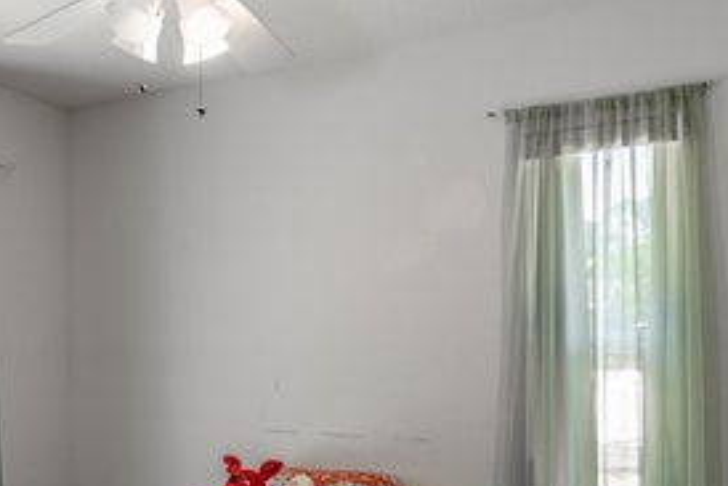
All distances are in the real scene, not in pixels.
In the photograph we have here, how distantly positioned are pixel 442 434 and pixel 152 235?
1722 millimetres

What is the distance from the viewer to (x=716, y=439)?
2676 millimetres

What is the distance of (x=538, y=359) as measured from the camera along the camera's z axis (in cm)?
289

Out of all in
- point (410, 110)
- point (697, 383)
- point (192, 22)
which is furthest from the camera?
point (410, 110)

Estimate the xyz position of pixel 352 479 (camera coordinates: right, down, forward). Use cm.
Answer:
(-5, 96, 297)

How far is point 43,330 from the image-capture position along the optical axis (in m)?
3.61

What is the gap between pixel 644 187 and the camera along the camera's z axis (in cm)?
290

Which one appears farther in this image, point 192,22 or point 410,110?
point 410,110

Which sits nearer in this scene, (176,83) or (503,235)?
(503,235)

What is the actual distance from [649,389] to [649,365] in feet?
0.27

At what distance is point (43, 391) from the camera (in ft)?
11.7

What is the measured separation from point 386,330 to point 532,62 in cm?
118

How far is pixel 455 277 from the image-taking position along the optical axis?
314 cm

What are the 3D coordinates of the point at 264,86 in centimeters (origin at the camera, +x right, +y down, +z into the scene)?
(-48, -70, 355)

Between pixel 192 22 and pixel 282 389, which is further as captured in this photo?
pixel 282 389

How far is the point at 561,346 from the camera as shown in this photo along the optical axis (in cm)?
287

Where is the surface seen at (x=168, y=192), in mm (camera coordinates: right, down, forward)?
(-979, -241, 3683)

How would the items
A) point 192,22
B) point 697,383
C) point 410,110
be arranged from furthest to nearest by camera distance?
point 410,110 → point 697,383 → point 192,22

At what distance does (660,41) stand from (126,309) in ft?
8.40

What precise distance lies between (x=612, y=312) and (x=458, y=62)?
117 cm

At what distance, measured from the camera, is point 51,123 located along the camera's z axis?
12.5ft

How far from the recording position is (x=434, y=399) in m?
3.10

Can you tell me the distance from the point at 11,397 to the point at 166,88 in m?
1.69
